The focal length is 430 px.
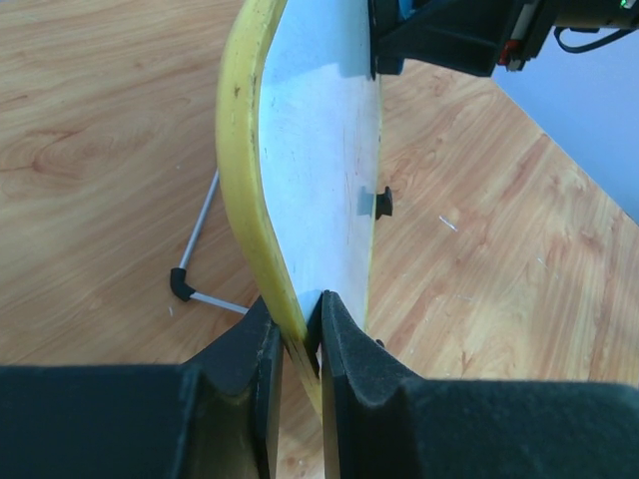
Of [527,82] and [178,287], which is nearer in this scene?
[178,287]

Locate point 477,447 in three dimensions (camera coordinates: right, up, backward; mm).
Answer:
(11, -15, -31)

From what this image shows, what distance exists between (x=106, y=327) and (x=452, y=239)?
0.354 metres

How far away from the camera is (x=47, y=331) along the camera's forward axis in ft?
0.814

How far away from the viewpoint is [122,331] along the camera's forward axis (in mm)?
269

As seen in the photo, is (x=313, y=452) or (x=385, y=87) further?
(x=385, y=87)

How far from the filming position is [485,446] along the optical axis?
31 mm

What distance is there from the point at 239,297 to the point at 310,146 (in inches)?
8.20

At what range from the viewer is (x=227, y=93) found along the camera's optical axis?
0.287 feet

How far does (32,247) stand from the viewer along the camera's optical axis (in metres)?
0.266

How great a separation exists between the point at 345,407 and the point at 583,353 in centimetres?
52.9

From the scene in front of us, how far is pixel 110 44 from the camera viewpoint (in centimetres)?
37.5

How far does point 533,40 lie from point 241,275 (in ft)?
0.828

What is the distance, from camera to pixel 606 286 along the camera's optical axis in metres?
0.583

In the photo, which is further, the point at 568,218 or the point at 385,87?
the point at 568,218

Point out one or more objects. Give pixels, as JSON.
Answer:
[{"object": "metal wire stand", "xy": [182, 284]}]

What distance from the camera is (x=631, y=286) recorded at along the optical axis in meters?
0.618

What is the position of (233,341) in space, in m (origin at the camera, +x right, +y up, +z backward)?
(-0.019, -0.022, -0.094)
